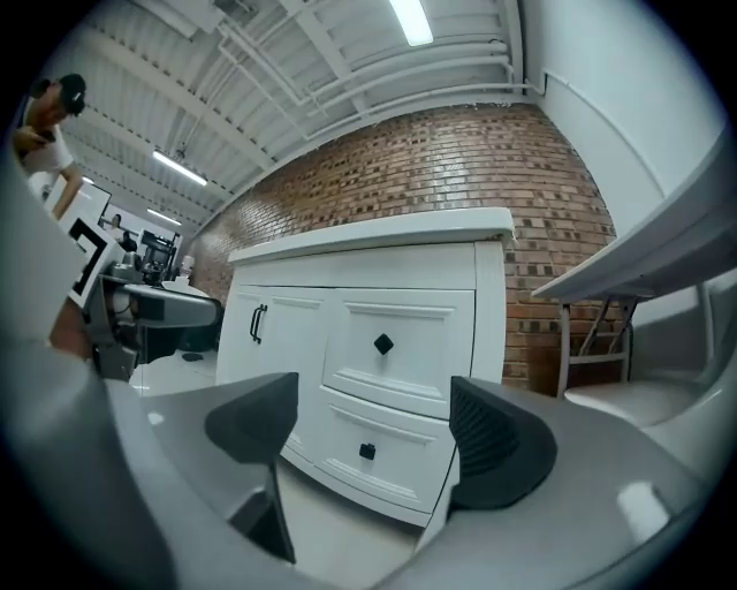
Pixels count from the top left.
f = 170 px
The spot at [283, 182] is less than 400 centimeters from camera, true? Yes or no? Yes
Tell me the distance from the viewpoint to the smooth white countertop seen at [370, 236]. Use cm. 34.2 centimeters
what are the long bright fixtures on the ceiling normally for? Lighting the room
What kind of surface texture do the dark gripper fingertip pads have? The inner face of the right pad has a ridged, grippy texture.
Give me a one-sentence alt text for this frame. A fisheye view from a gripper facing furniture in a workshop-like room, with a person standing off to the left.
